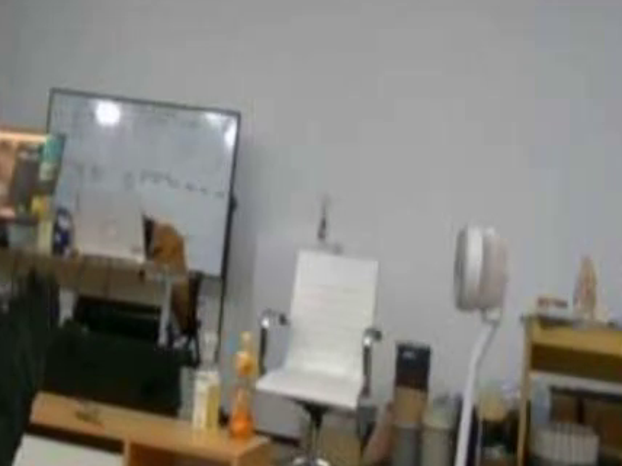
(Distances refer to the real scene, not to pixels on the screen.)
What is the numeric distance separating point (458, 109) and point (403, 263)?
823 millimetres

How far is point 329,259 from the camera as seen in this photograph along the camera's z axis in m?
3.640

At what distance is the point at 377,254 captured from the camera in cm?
463.2

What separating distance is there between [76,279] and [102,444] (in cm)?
168.3

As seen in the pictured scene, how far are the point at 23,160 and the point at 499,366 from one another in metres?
2.898

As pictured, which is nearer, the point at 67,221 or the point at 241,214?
the point at 67,221

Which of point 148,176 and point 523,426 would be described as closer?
point 523,426

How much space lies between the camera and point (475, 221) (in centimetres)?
452.0

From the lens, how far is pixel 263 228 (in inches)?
189.82

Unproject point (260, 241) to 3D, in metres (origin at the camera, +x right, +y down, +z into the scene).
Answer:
(-0.329, 0.040, 4.818)

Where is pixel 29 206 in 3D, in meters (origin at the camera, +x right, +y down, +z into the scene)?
(-1.301, -0.094, 3.266)

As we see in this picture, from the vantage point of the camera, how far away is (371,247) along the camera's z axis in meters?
4.642

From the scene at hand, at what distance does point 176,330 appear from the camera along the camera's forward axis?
354.5cm

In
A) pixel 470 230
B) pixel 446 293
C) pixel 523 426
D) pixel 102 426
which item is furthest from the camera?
pixel 446 293

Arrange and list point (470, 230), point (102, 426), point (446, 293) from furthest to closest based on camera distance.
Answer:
point (446, 293), point (470, 230), point (102, 426)

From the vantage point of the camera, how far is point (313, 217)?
475.1cm

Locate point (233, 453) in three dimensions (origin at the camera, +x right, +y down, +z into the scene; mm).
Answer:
(-182, 396, 1672)

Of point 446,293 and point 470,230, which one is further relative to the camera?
point 446,293

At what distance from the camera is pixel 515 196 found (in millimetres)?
4490

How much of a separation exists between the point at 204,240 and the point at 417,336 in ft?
4.930

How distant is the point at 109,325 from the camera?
3.425 m

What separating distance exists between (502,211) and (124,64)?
273.4cm

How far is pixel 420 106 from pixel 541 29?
0.824 metres
